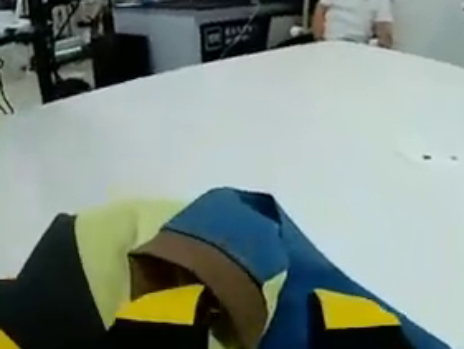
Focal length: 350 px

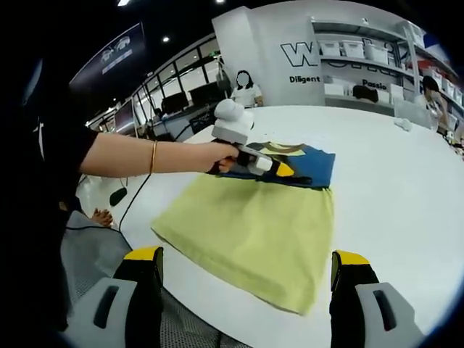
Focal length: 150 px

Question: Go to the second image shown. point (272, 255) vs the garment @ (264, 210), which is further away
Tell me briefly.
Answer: The garment @ (264, 210), I'd say.

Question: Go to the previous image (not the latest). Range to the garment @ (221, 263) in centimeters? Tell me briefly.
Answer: Depth: 13.0 centimeters.

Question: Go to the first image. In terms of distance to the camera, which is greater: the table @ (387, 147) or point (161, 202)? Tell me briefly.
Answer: The table @ (387, 147), I'd say.

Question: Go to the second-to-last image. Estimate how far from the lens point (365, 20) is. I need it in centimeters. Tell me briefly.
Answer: Looks like 182.2 centimeters.

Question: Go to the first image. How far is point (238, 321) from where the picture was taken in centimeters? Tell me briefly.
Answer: About 11.7 centimeters.

